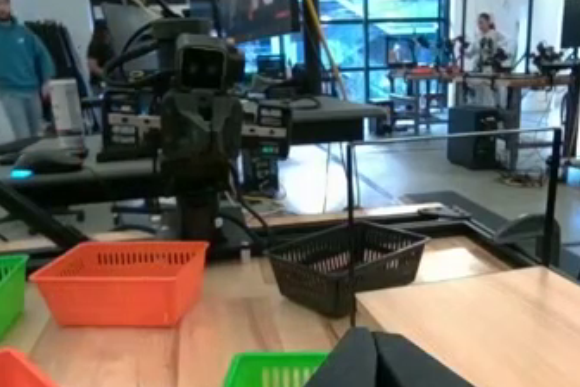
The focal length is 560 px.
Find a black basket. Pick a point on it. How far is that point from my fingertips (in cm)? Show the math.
Where the fingertips would meet: pixel (380, 348), depth ~ 10.9 cm
Black basket: pixel (325, 284), depth ~ 55.8 cm
Ahead = object depth - fingertip depth = 55.8 - 10.9 = 44.9 cm
Right of the fingertips ~ -1.1 cm
Down from the fingertips ~ 1.3 cm
Straight-line distance = sqrt(ahead**2 + right**2 + down**2) = sqrt(44.9**2 + (-1.1)**2 + 1.3**2) = 44.9 cm
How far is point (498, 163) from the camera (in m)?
4.623
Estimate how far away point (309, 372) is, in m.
0.384
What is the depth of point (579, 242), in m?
2.986
